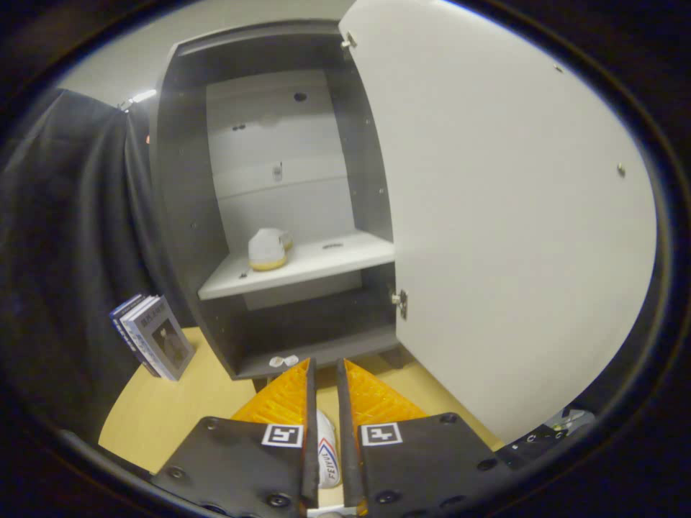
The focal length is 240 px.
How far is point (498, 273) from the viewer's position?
0.196 meters

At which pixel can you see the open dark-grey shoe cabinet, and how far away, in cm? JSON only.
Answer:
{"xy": [178, 216], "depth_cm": 27.9}

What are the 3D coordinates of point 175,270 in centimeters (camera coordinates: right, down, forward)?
(-22.9, 1.6, 26.1)

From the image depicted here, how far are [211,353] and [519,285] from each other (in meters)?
0.745

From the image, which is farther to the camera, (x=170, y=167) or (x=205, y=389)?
(x=205, y=389)

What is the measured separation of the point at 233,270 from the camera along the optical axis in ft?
1.244

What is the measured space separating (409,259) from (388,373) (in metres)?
0.317

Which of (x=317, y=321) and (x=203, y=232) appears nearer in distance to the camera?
(x=203, y=232)

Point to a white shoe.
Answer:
(327, 447)

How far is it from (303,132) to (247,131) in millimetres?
138

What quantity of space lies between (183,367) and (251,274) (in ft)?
1.534

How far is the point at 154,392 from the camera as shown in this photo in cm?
36.8

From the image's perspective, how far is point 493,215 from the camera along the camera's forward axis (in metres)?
0.188

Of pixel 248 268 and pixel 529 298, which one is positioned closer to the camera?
pixel 529 298

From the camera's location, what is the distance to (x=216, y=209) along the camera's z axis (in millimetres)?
468

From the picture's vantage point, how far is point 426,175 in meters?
0.261

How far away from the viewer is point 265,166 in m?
0.503

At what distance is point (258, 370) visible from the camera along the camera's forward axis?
0.361 metres

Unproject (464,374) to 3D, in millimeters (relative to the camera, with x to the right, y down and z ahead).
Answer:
(163, 173, 250)
